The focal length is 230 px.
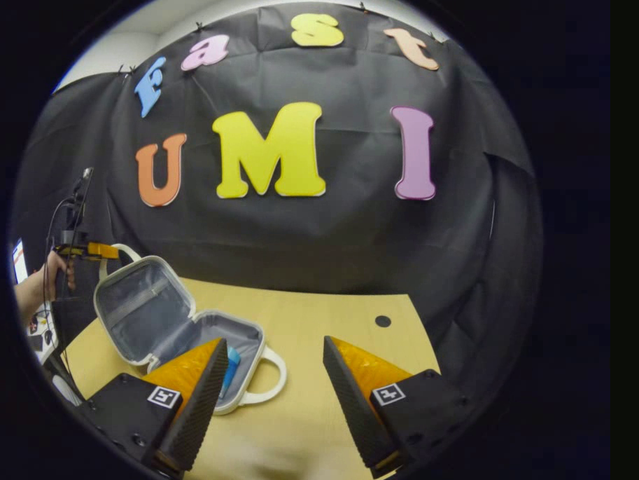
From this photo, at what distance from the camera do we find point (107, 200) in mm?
713

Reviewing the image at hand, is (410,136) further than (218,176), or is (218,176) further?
(218,176)

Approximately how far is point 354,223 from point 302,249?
0.643 feet

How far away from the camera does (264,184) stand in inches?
25.78

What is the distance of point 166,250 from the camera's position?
2.544 feet

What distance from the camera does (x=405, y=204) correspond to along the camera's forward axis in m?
0.647

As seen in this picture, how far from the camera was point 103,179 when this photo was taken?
65.3 cm

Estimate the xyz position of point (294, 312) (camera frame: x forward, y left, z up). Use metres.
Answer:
(0.674, 0.075, -0.268)

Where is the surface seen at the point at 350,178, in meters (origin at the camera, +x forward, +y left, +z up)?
(0.631, -0.099, 0.207)

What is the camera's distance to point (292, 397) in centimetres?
36.4

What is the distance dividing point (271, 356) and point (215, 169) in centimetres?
67.5

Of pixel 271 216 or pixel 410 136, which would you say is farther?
pixel 271 216

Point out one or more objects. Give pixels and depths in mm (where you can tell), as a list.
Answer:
- small white suitcase (155, 317)
- blue skin care bottle (232, 366)
- white handle (124, 252)
- worktop (329, 323): 632 mm

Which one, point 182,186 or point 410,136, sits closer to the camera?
point 410,136

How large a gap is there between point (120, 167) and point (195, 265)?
68.7 cm

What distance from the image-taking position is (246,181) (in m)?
0.658

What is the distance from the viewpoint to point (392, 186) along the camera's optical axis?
2.051 feet

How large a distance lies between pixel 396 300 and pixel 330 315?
10.47 inches
